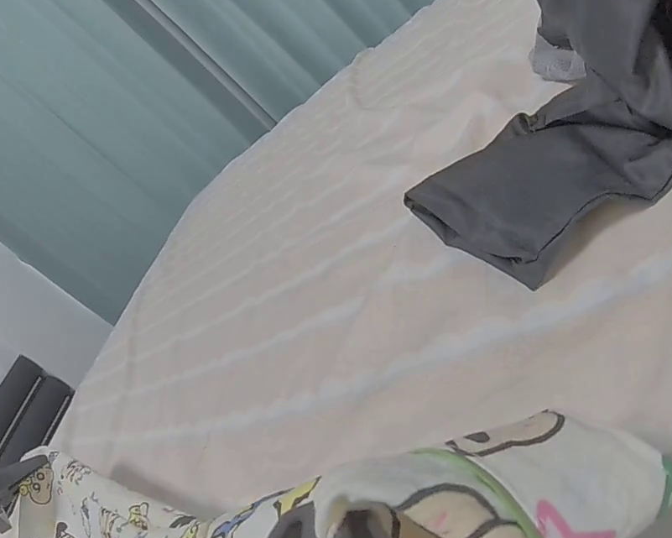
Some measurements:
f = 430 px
- Say how far the spot at pixel (575, 352) is from the spot at pixel (639, 75). Report lengths in mm. Digits only.
= 136
- Camera-to-spot at pixel (603, 403) range (mm)? Digits only.
= 152
- From this vantage point, how far off is the spot at pixel (639, 75) (mm)? Digits only.
= 175
- What distance separates the spot at pixel (603, 403) from the spot at pixel (554, 143) (mm)? Digits only.
= 156
- which is deeper the spot at pixel (575, 352) or the spot at pixel (242, 499)
= spot at pixel (242, 499)
